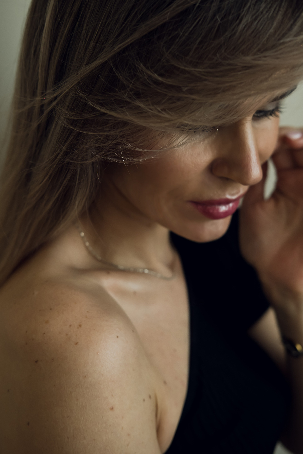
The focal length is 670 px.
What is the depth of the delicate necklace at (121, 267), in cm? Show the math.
Edges: (77, 228), (173, 278)
Real size ≈ 10.7 cm
Size in pixels = √((173 − 77)² + (278 − 228)²) = 108 px
Depth = focal length × real size ÷ size in pixels = 670 × 10.7 ÷ 108 = 66.4 cm
